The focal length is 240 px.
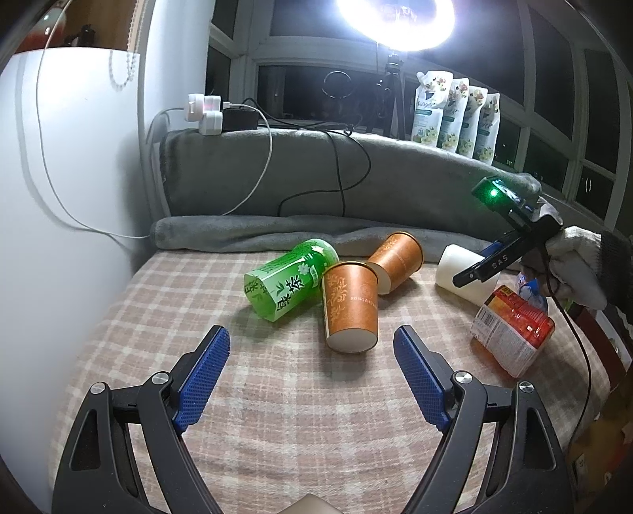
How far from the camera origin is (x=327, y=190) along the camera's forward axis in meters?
0.384

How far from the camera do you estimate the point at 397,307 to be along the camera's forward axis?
32.0cm

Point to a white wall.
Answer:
(92, 145)

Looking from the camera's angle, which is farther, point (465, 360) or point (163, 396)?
point (465, 360)

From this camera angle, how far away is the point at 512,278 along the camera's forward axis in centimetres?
39.4

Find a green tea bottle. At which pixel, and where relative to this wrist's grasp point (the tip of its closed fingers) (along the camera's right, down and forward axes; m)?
[290,283], offset (-0.023, -0.012, 0.139)

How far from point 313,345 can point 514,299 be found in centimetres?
25.0

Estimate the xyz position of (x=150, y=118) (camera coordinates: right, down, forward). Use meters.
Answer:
(-0.325, -0.289, 0.343)

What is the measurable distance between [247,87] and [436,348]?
46.85 inches

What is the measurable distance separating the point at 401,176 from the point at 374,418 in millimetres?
371

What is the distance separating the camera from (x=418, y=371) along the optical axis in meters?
0.081

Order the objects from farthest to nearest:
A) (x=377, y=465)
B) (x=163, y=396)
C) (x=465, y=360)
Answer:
(x=465, y=360) → (x=377, y=465) → (x=163, y=396)

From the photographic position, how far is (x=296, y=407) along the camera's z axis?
0.194 meters

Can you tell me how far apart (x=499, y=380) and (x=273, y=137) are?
1.573 ft

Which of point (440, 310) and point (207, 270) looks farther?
point (207, 270)

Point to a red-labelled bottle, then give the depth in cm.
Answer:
(512,328), 19.6 cm

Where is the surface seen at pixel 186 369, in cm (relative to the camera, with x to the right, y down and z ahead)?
(-4.8, 4.1, 7.8)

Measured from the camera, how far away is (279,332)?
27.0 centimetres

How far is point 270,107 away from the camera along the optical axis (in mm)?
988

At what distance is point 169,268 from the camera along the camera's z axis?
0.352 meters
